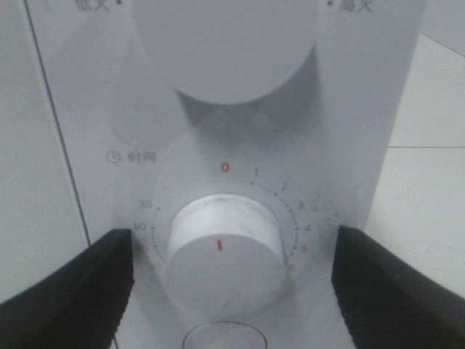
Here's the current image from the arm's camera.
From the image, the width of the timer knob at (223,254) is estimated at 4 cm.
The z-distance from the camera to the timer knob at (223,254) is 11 cm.
